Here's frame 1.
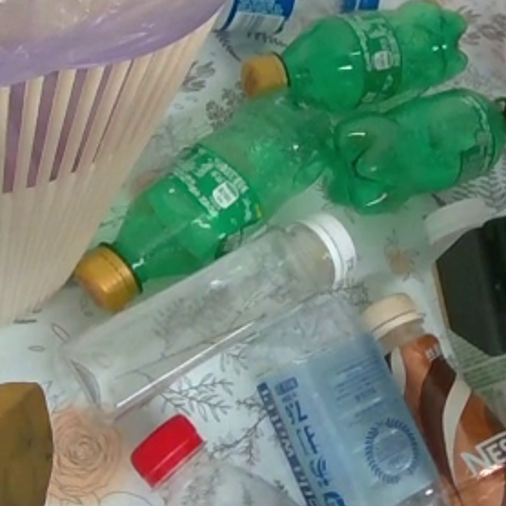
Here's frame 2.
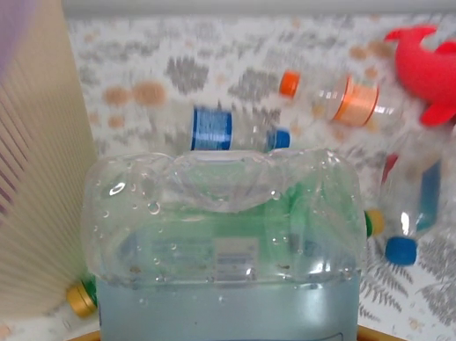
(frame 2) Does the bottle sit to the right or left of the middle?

right

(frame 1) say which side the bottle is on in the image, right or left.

right

